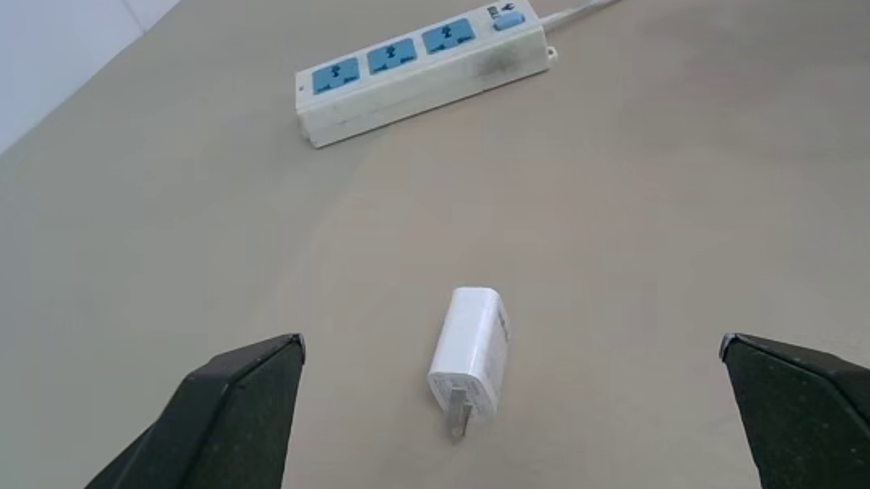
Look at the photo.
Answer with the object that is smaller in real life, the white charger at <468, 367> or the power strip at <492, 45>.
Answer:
white charger
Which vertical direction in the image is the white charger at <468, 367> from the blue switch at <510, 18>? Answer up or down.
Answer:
down
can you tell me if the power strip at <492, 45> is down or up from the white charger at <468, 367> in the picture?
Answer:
up
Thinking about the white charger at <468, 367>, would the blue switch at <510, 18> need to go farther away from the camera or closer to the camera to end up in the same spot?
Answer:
closer
